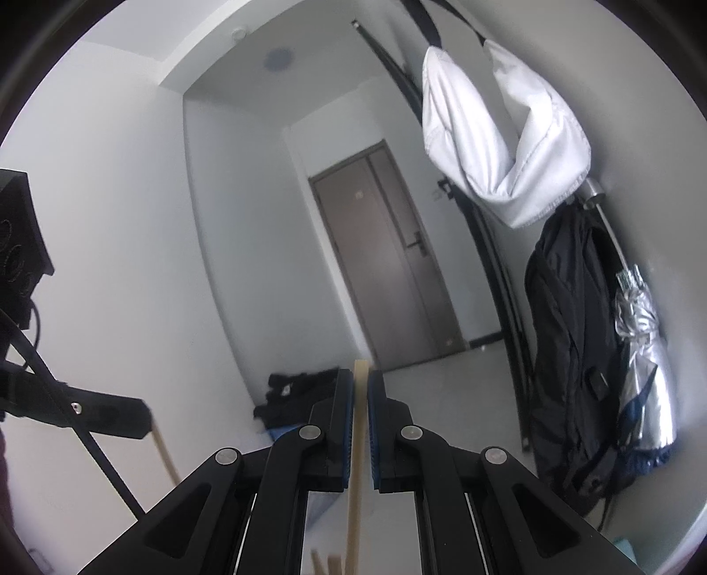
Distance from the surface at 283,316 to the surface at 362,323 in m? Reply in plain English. My estimate is 0.97 metres.
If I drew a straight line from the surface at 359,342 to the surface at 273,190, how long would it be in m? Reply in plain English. Around 1.54 metres, point to point.
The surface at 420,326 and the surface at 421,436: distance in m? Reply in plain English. I get 2.32 metres.
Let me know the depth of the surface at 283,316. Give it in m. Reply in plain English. Somewhere near 1.69 metres.
